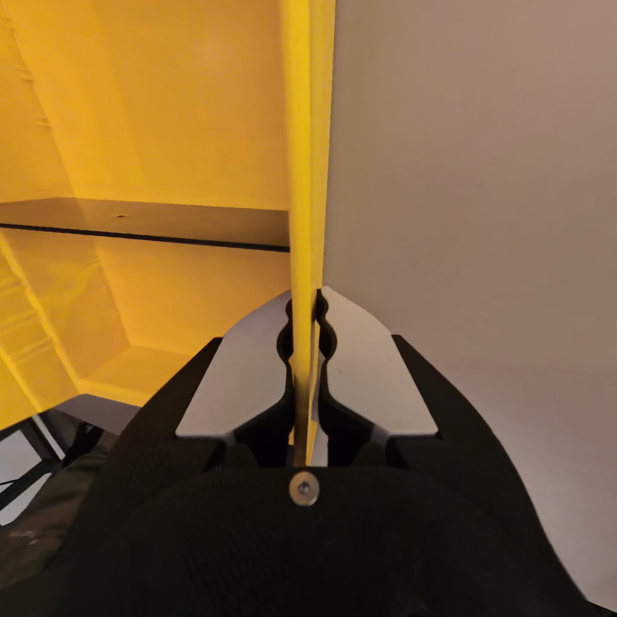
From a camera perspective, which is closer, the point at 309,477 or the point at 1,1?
the point at 309,477

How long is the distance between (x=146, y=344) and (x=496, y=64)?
0.29 meters

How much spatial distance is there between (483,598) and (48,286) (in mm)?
251

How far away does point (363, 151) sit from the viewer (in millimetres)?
133

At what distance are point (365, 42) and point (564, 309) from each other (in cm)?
16.2

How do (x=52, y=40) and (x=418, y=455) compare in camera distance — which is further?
(x=52, y=40)

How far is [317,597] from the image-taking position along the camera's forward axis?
3.8 centimetres

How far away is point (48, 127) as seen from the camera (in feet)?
0.54

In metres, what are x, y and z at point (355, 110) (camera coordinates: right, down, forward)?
(0.023, -0.097, 0.127)

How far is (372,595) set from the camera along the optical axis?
3.8cm

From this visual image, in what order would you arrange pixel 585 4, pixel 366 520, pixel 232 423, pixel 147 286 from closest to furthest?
1. pixel 366 520
2. pixel 232 423
3. pixel 585 4
4. pixel 147 286

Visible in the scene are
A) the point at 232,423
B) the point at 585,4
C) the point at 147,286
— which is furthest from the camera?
the point at 147,286

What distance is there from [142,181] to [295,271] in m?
0.15

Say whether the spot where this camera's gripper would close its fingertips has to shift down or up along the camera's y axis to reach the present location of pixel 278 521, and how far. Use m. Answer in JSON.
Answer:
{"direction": "down", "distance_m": 0.044}

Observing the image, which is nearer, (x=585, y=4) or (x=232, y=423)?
(x=232, y=423)

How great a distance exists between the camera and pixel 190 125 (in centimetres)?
14.7

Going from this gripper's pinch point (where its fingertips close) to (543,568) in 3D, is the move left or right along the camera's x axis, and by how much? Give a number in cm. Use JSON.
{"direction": "right", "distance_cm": 4.1}

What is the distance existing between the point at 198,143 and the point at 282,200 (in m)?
0.06

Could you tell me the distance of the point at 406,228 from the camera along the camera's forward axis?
143 mm

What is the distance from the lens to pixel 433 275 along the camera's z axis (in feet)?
0.49

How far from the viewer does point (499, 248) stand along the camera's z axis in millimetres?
133

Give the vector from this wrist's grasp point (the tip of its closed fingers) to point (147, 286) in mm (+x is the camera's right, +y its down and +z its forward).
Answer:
(-126, -11, 59)

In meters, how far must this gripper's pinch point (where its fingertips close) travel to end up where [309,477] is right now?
0.10

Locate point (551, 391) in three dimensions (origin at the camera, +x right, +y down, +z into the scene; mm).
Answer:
(146, 50, 156)

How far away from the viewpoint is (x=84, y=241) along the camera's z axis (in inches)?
7.38

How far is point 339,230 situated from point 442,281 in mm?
67

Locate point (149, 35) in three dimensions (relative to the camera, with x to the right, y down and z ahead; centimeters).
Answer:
(-8.1, -13.9, 13.2)
